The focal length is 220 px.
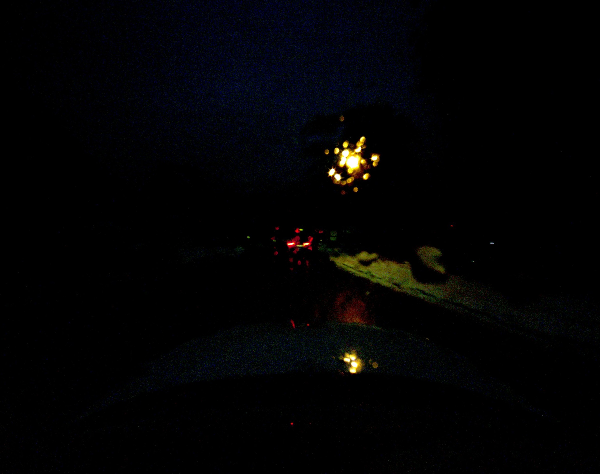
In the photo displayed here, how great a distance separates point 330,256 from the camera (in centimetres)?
1707

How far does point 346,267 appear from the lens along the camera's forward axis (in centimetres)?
1097

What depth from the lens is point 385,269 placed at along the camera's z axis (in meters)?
9.15

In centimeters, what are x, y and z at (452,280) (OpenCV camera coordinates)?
(440, 131, 665)

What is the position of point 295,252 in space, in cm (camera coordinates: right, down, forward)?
(-74, 136, 1813)

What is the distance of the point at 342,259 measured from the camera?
573 inches

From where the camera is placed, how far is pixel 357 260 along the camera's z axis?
1288cm

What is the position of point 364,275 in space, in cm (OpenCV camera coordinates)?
(236, 152, 876)

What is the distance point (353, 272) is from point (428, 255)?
10.4 feet

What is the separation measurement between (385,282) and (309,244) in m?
11.2

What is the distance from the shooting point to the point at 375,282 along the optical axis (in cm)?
761

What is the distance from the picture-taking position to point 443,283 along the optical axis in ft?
21.5

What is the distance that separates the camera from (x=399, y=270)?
8.85 meters

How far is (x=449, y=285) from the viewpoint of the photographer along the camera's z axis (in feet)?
20.3
